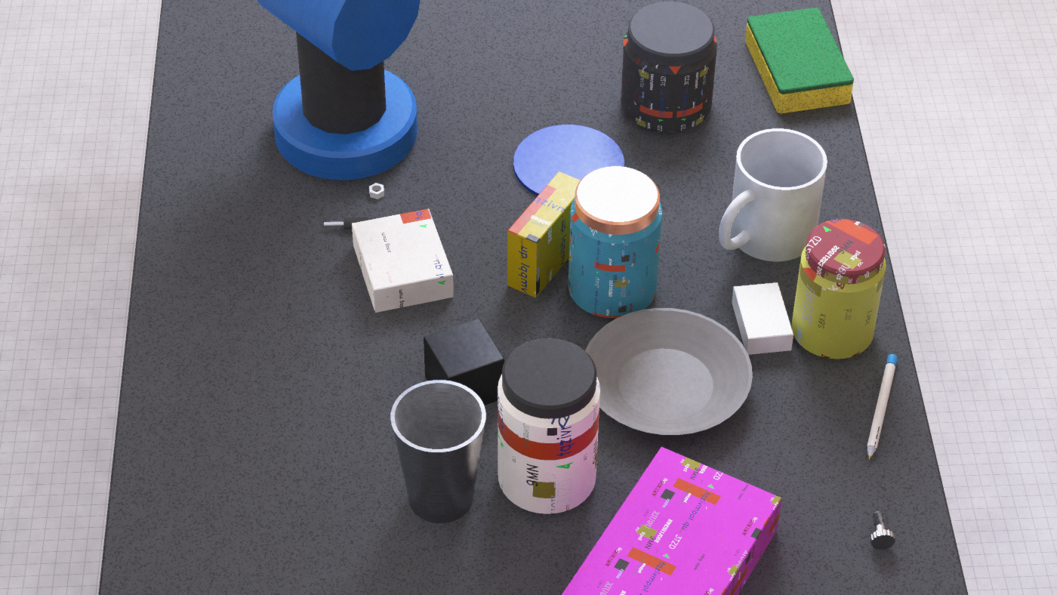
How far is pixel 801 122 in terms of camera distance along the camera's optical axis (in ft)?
6.676

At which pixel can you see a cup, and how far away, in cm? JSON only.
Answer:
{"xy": [439, 427], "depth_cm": 170.3}

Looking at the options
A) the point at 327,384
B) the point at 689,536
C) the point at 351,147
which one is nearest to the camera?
the point at 689,536

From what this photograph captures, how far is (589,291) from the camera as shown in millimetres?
1836

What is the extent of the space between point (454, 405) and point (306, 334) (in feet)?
0.694

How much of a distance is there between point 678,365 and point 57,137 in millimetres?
1378

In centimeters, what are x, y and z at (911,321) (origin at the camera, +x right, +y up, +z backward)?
(47.8, -3.0, -271.0)

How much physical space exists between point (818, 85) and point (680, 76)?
145 millimetres

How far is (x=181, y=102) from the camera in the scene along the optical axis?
2.047 metres

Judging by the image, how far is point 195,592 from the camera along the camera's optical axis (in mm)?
1657

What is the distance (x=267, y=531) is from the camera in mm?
1698

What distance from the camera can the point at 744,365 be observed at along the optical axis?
1.797 metres

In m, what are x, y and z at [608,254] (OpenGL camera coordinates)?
(0.067, 0.036, -1.796)

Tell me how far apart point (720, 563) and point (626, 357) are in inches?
9.87

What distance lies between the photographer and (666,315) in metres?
1.836

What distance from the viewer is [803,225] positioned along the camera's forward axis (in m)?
1.884

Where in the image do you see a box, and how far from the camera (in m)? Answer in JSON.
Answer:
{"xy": [402, 260], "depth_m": 1.864}

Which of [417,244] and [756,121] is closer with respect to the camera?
[417,244]

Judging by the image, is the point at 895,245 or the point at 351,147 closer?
the point at 351,147
